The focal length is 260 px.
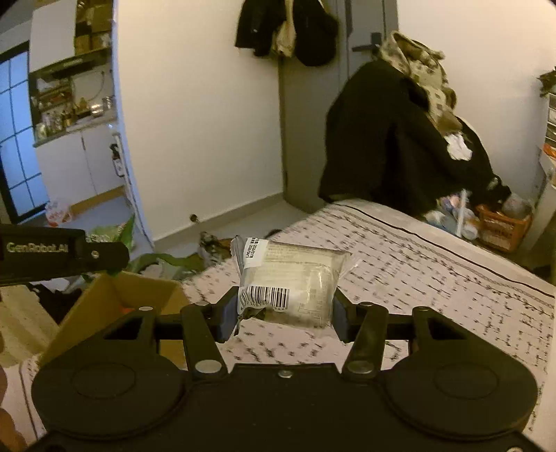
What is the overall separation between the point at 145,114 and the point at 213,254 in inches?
29.12

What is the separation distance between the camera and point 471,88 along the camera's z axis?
2.101 ft

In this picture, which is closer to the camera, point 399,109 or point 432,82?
point 399,109

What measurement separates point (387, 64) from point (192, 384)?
2.355 ft

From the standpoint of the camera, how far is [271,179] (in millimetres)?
1646

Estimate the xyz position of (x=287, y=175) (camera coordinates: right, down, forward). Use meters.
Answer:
(0.010, -0.348, 1.667)

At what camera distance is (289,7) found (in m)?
0.914

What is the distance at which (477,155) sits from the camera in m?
0.556

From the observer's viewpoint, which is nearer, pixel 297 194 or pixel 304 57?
pixel 304 57

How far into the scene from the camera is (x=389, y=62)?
590 mm

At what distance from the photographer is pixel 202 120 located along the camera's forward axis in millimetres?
1204

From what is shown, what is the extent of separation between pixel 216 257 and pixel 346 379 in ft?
3.671

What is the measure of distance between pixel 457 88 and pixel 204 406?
105.5 cm

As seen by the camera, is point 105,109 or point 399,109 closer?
point 399,109

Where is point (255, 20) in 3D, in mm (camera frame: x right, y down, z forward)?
(-139, -964, 911)

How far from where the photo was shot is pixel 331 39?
978mm

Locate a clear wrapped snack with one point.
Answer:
(295, 281)

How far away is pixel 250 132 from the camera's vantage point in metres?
1.418
